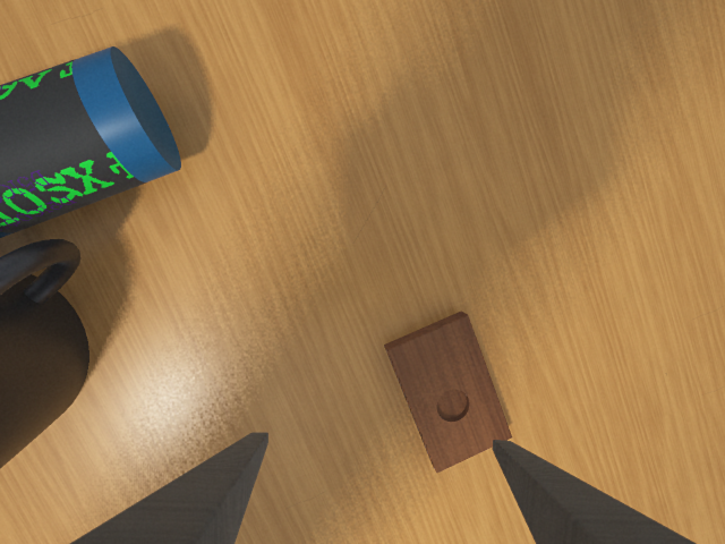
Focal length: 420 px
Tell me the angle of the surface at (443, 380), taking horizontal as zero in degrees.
Around 0 degrees
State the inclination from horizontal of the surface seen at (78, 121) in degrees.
Around 8 degrees
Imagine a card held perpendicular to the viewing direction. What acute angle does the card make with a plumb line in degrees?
Around 79 degrees
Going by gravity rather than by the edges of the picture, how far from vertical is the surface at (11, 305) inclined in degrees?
Around 1 degree
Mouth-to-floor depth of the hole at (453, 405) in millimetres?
Around 4 millimetres
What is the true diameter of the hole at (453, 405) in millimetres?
Around 19 millimetres
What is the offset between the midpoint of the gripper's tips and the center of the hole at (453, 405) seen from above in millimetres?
Around 67 millimetres
